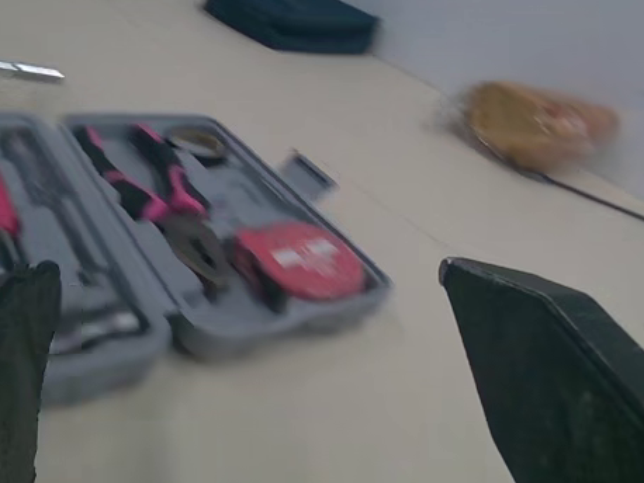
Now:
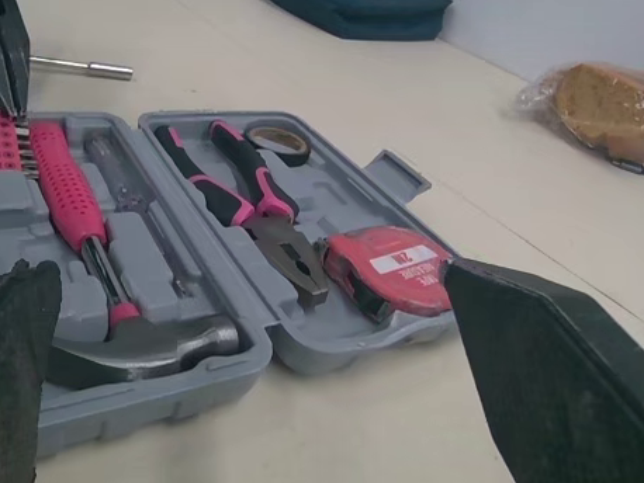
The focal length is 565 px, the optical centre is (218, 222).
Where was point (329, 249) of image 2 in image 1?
[236, 243]
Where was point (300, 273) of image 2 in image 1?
[204, 264]
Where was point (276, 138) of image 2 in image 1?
[195, 140]
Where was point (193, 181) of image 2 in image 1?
[108, 179]
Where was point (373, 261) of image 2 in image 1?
[275, 254]
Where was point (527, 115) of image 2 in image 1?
[444, 128]
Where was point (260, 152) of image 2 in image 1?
[178, 153]
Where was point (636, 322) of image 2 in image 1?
hidden
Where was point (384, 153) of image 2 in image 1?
[296, 156]
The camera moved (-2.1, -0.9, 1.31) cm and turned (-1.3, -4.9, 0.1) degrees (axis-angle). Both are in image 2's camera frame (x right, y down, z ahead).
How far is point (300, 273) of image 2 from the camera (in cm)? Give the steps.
In image 1: (204, 264)
Lens distortion: small
With the camera's turn undone = (204, 264) rotated by (1.3, 4.9, -0.1) degrees = (252, 251)
Shift in x = 252 − 300 = -48 px
Pixels from centre = 252 − 218 = 34 px
Depth = (focal length × move right − pixels from centre × move ahead) / shift = (565 × (-2.1) − 34 × 1.31) / (-48) = (-1186.5 − 44.54) / (-48) = -1231.04 / (-48) = 25.6 cm
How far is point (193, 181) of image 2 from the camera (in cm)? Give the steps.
In image 1: (108, 179)
Lens distortion: small
With the camera's turn undone = (108, 179) rotated by (1.3, 4.9, -0.1) degrees = (157, 167)
Shift in x = 157 − 193 = -36 px
Pixels from centre = 157 − 218 = -61 px
Depth = (focal length × move right − pixels from centre × move ahead) / shift = (565 × (-2.1) − (-61) × 1.31) / (-36) = (-1186.5 − (-79.91)) / (-36) = -1106.59 / (-36) = 30.7 cm
